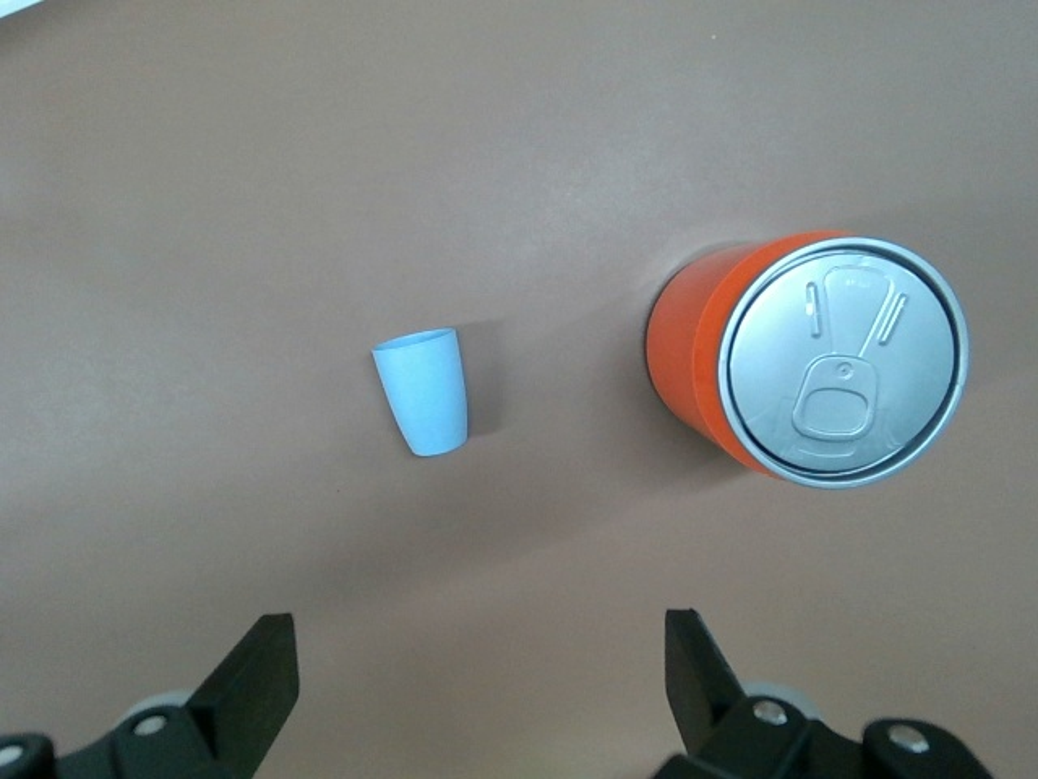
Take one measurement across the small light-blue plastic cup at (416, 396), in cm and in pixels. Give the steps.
Actual size ~ 6.7 cm
Edge pixels: (391, 405), (463, 381)
Size in the image = sqrt((463 - 391)**2 + (405 - 381)**2) = 76 px
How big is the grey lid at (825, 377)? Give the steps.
Actual size ~ 16.6 cm
Edge pixels: (752, 452), (934, 269)
Size in the image = sqrt((934 - 752)**2 + (452 - 269)**2) = 258 px
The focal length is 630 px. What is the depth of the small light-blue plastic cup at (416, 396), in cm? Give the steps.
Distance = focal length * actual size / size in the image = 630 * 6.7 / 76 = 55.5 cm
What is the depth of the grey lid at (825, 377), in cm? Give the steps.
Distance = focal length * actual size / size in the image = 630 * 16.6 / 258 = 40.5 cm
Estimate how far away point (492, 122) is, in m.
0.57
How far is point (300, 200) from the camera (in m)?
0.58
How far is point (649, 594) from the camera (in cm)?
64.5
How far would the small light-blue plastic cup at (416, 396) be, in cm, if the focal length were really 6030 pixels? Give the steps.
Distance = focal length * actual size / size in the image = 6030 * 6.7 / 76 = 531.6 cm
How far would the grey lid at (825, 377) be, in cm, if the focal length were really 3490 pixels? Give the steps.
Distance = focal length * actual size / size in the image = 3490 * 16.6 / 258 = 224.6 cm
